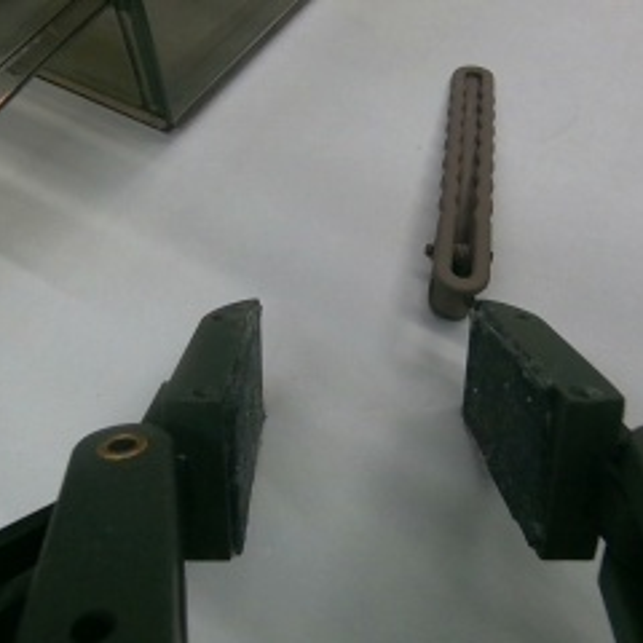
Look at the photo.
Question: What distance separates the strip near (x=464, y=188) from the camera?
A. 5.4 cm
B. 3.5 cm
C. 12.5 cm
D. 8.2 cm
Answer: C.

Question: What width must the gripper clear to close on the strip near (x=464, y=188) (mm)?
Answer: 11 mm.

